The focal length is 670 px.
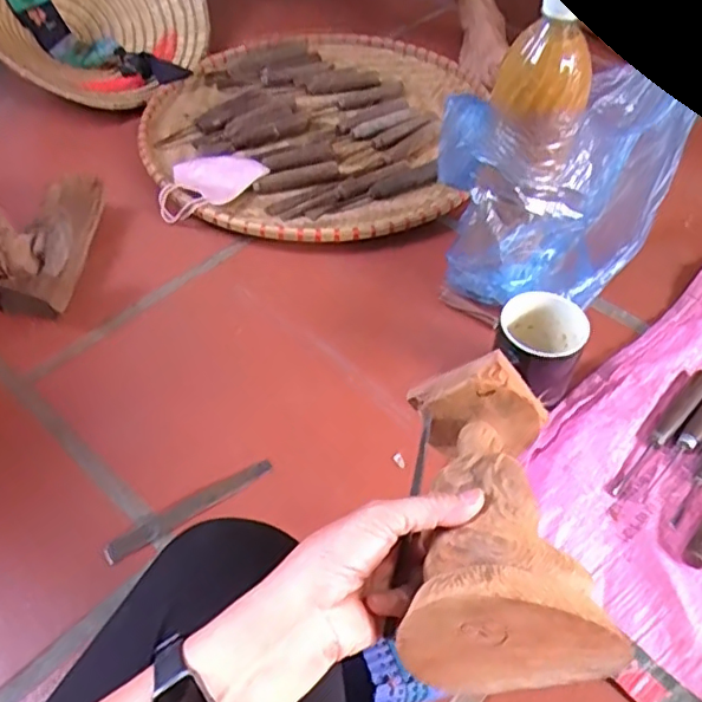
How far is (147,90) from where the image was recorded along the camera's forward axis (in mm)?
1060

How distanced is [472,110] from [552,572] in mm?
504

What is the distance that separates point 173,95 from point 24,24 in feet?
1.006

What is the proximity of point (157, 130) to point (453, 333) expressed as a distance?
0.566 metres

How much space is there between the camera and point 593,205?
717 millimetres

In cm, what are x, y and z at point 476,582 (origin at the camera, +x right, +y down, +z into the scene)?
(6.3, 11.5, 33.5)

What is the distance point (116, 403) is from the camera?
698 millimetres

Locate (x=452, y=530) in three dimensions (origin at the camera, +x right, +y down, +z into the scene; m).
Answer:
(0.056, 0.099, 0.374)

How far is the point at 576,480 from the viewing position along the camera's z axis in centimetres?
61.2

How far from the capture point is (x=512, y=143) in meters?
0.616

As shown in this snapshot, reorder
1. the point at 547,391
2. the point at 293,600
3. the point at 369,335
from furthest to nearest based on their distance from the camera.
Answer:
1. the point at 369,335
2. the point at 547,391
3. the point at 293,600

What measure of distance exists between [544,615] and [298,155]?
0.750 m

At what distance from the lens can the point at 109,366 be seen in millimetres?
707

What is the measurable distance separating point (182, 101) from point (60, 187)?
350mm

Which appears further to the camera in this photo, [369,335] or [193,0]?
[193,0]

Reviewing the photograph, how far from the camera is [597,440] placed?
25.18 inches

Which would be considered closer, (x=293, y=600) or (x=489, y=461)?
(x=293, y=600)

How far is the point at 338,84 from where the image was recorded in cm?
109.1

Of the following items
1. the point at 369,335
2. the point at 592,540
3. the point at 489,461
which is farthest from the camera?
the point at 369,335

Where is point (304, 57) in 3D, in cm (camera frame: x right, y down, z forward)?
(-7.8, -49.2, 112.9)

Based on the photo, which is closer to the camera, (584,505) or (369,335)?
(584,505)

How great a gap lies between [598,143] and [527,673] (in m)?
0.505

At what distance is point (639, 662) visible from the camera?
52.1 cm
